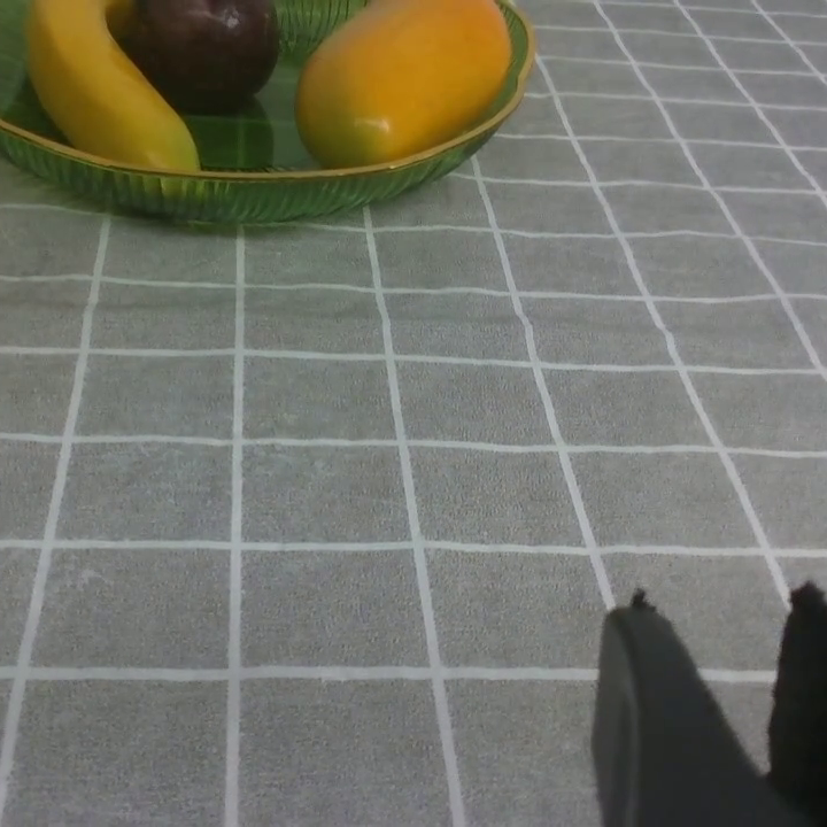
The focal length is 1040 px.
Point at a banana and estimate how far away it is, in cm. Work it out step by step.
Pixel: (105, 105)
Edges: (47, 114), (142, 73)
Size in the image = √((142 - 47)² + (114 - 73)²) = 103 px
Physical size ≈ 4.0 cm
Depth = focal length · physical size / size in the image = 1040 · 4.0 / 103 = 40.4 cm
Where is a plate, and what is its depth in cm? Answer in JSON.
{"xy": [263, 185], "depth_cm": 35.5}
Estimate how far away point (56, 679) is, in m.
0.243
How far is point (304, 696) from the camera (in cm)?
24.5
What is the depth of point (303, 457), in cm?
30.1
